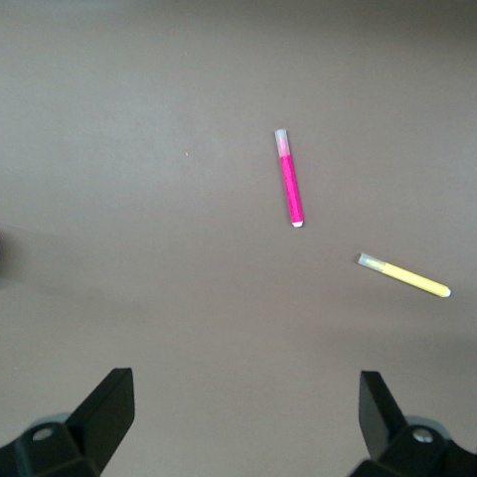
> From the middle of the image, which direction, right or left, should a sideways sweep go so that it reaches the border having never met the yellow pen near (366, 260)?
Left.
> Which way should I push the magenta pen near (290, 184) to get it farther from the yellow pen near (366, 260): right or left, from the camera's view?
Left.
